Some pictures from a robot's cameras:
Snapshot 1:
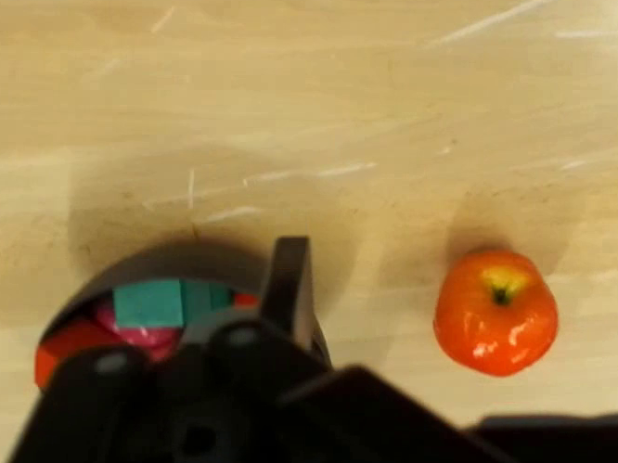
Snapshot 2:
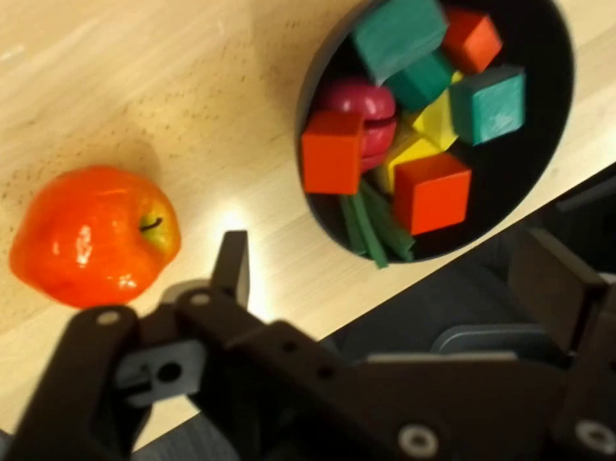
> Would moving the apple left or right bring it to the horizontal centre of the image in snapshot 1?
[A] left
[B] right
A
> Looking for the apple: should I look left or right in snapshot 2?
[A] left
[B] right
A
